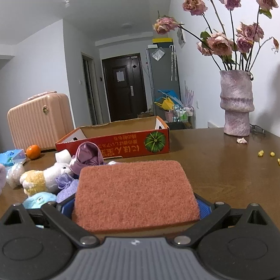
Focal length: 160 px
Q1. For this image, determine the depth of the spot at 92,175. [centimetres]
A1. About 12.5cm.

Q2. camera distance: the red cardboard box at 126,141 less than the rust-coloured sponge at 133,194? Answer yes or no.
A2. No.

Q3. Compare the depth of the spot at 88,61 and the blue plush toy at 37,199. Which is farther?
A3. Farther: the spot at 88,61

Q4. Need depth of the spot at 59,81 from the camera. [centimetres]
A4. The spot at 59,81 sits about 252.9cm away.

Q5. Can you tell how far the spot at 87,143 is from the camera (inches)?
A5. Approximately 11.2in.

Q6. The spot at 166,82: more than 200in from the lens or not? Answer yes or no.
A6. No.

